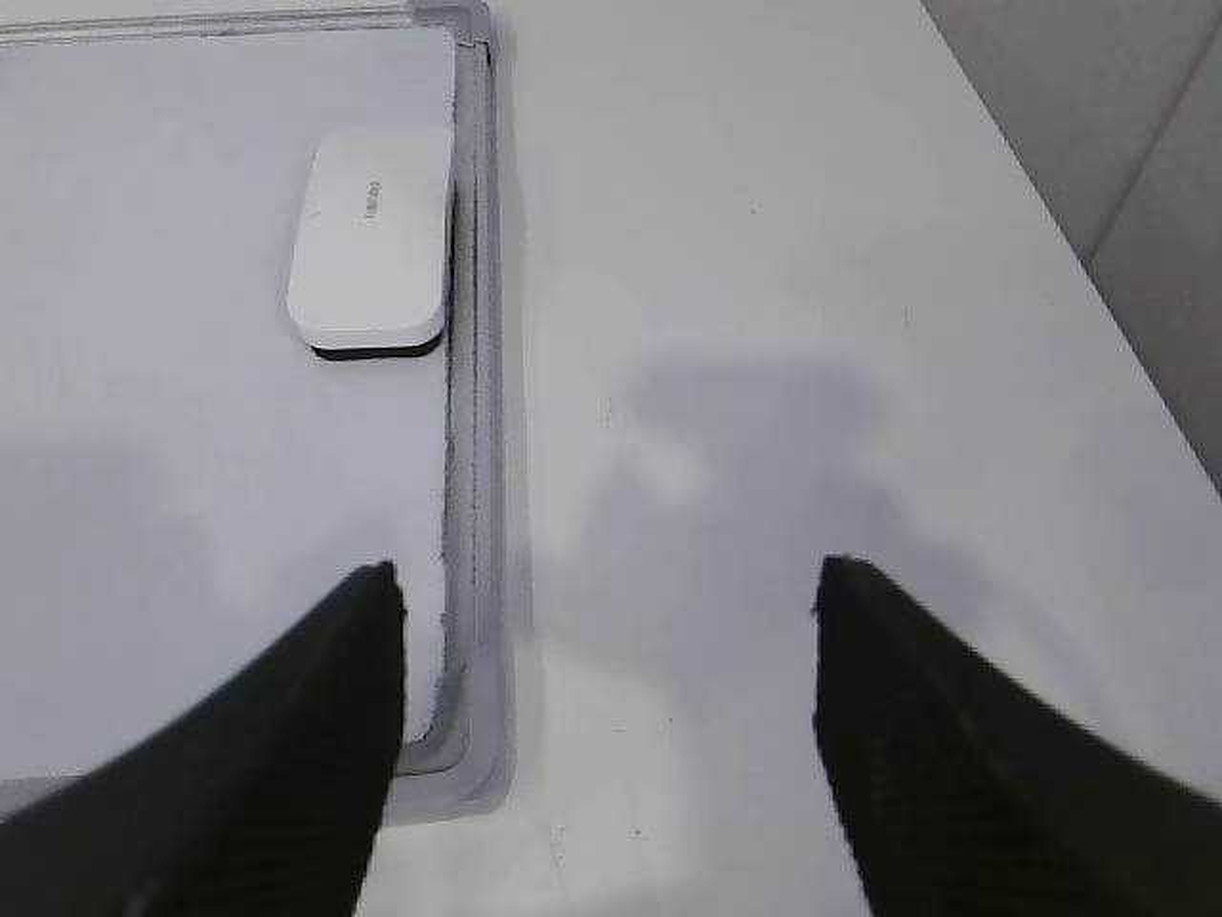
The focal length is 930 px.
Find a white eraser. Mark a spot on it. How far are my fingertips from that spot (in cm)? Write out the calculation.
Where the fingertips would meet: at (606, 620), depth ≈ 12.1 cm
White eraser: at (371, 253), depth ≈ 38.1 cm
Forward = object depth - fingertip depth = 38.1 - 12.1 = 26.0 cm
Right of the fingertips ≈ -9.8 cm
Down from the fingertips ≈ -9.5 cm
Total distance = sqrt(forward^2 + right^2 + down^2) = sqrt(26.0^2 + (-9.8)^2 + (-9.5)^2) = 29.4 cm
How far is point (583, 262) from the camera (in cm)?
42.4
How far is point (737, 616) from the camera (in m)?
0.321
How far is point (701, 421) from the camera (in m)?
0.371
